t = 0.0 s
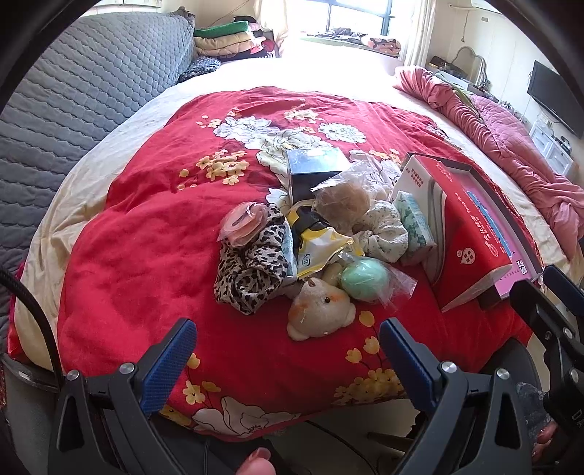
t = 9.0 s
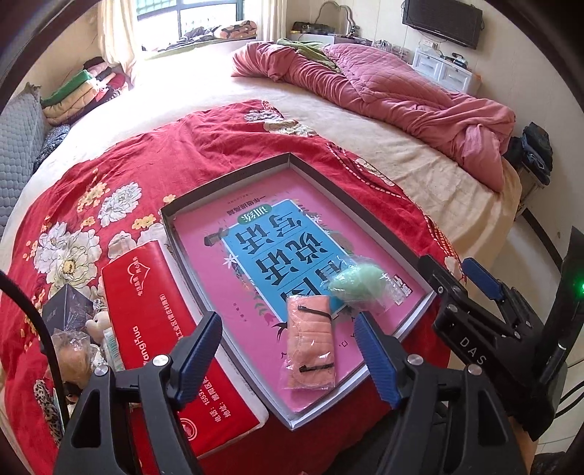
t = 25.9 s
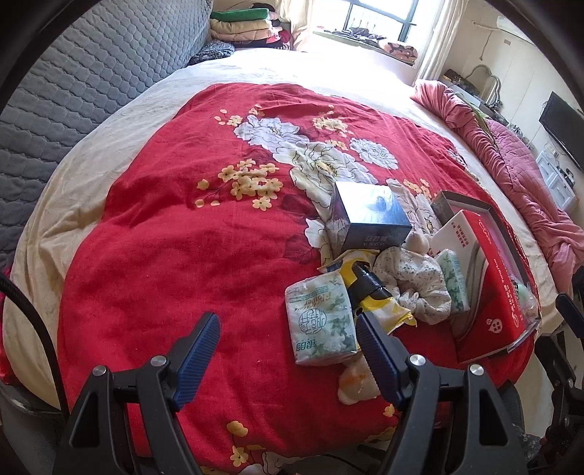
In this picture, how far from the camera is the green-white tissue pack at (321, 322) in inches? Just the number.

7.1

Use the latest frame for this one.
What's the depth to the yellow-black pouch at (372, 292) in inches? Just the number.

7.3

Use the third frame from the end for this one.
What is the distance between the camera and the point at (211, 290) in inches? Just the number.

8.5

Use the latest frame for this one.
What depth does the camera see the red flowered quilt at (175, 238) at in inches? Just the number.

8.6

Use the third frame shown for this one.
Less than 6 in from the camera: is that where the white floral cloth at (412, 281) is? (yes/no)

no

